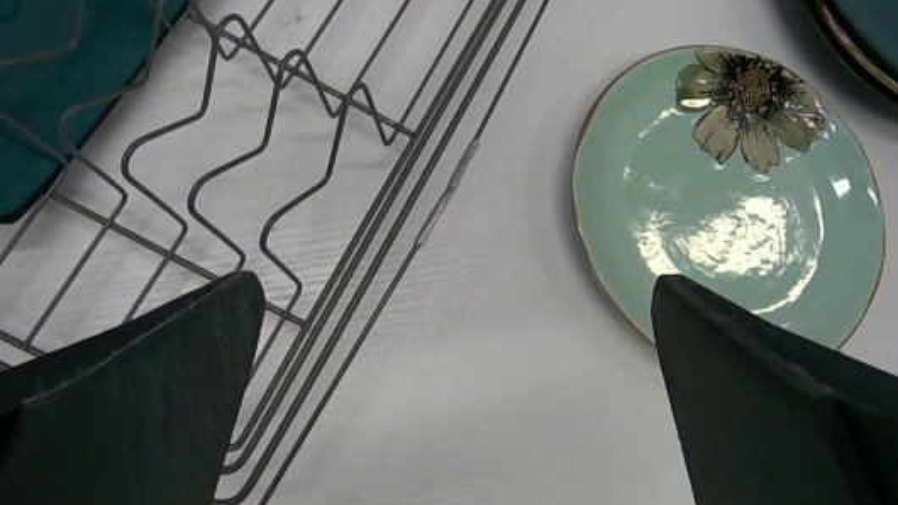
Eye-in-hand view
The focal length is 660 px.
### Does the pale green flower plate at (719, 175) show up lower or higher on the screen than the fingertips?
higher

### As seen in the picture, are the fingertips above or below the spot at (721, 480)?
above

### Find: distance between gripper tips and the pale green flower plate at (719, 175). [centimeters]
roughly 28.8cm

